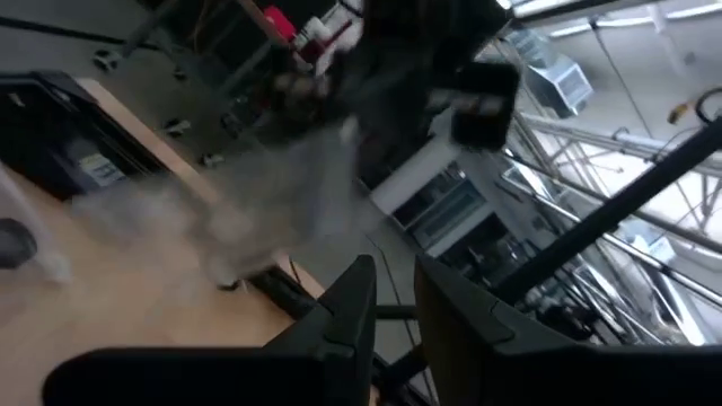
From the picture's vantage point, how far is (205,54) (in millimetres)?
3287

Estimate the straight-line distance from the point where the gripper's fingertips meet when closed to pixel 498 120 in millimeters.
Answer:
181

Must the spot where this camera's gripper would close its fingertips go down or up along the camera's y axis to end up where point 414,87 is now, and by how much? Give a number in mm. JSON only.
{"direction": "up", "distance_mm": 98}

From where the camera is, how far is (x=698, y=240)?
10.794 feet

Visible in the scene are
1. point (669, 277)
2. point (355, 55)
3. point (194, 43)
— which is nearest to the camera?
point (355, 55)

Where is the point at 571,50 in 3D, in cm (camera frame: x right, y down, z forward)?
(194.4, -145.9, 337.8)

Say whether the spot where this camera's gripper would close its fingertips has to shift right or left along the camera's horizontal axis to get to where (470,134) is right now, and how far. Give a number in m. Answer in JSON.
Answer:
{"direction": "right", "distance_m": 0.066}

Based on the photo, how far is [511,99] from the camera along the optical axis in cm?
24.5

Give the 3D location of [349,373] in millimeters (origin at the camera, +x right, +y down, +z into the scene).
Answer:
(-2, 24, 53)

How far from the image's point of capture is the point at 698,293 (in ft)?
11.573

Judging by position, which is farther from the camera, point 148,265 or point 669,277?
point 669,277

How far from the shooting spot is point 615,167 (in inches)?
151.78

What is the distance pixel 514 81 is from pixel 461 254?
4.806m

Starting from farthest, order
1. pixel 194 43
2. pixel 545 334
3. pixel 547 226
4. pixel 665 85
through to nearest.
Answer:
pixel 547 226 → pixel 194 43 → pixel 665 85 → pixel 545 334

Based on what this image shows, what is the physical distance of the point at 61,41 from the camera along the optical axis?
7.340 ft

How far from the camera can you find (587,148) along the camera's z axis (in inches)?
157.96

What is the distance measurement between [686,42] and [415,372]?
2983 mm

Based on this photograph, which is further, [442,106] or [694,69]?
[694,69]

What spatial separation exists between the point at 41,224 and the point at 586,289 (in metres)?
5.031

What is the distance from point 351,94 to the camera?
0.690 ft

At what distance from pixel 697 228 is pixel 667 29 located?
1.910 meters

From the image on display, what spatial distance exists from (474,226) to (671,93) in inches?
98.33

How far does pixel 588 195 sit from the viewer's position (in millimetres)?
4292

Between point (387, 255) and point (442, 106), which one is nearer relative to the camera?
point (442, 106)

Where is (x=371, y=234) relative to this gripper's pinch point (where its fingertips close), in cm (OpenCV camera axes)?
(10.9, 37.3, 506.8)

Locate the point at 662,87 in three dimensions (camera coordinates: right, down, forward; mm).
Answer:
(2325, -923, 2802)

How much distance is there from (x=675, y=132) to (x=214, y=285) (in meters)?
3.807
